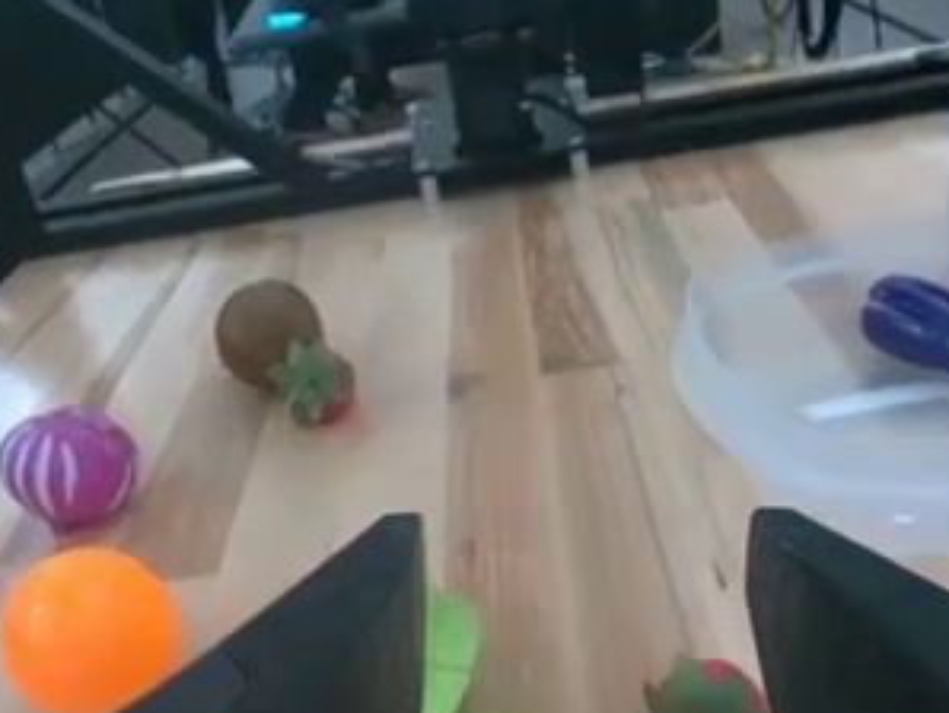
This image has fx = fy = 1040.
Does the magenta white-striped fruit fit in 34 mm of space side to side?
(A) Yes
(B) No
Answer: (B) No
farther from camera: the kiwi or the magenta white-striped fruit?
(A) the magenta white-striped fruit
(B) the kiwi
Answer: (B) the kiwi
